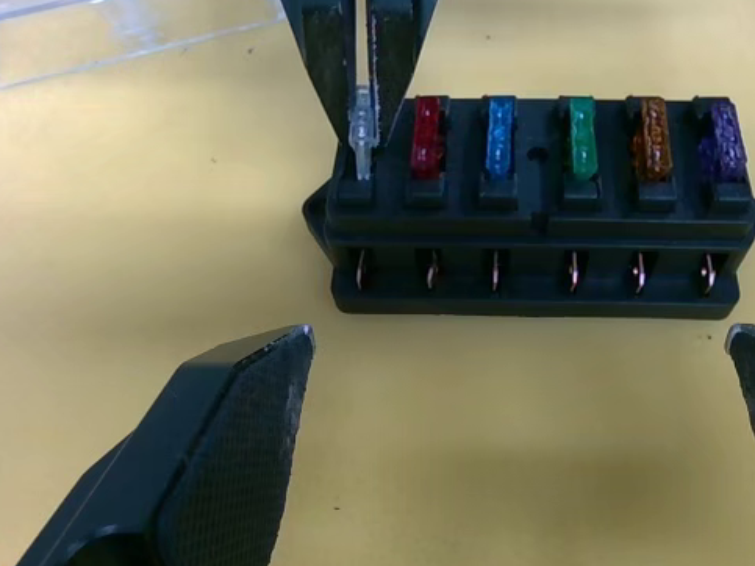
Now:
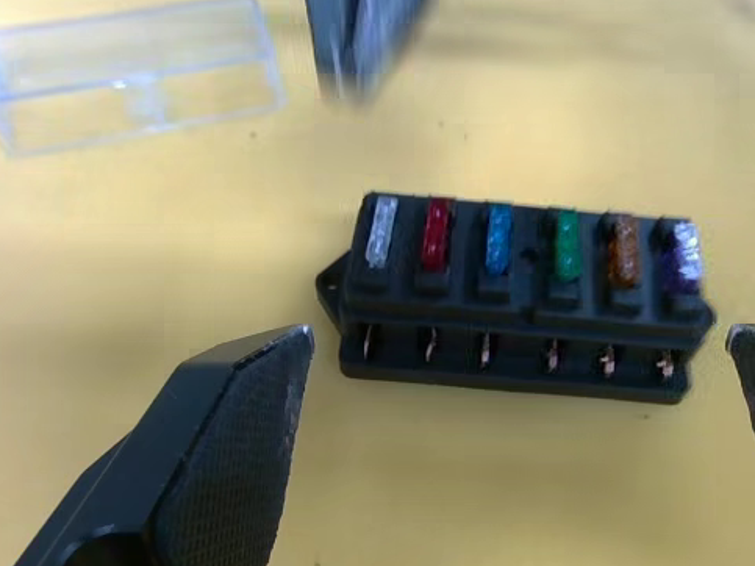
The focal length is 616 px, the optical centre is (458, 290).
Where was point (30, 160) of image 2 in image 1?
[16, 91]
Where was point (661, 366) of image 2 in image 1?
[705, 273]
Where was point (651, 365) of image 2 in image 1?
[691, 272]
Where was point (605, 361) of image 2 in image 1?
[637, 273]
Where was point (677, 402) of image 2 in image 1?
[724, 316]
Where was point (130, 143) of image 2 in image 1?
[119, 67]
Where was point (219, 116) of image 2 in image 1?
[212, 33]
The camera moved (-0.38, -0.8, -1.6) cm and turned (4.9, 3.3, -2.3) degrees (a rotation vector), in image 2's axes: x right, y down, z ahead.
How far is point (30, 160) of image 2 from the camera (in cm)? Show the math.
Same point in image 1: (16, 91)
Lens distortion: small
With the camera's turn undone = (16, 91) rotated by (-4.9, -3.3, 2.3) degrees = (-20, 122)
Parallax in x = -20 − 30 = -50 px
Pixels from centre = -20 − 458 = -478 px
Depth = (focal length × move right − pixels from centre × move ahead) / parallax = (616 × (-0.38) − (-478) × (-1.6)) / (-50) = (-234.08 − 764.8) / (-50) = -998.88 / (-50) = 20.0 cm
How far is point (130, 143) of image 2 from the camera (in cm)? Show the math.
Same point in image 1: (119, 67)
Lens distortion: small
With the camera's turn undone = (119, 67) rotated by (-4.9, -3.3, 2.3) degrees = (90, 105)
Parallax in x = 90 − 130 = -40 px
Pixels from centre = 90 − 458 = -368 px
Depth = (focal length × move right − pixels from centre × move ahead) / parallax = (616 × (-0.38) − (-368) × (-1.6)) / (-40) = (-234.08 − 588.8) / (-40) = -822.88 / (-40) = 20.6 cm
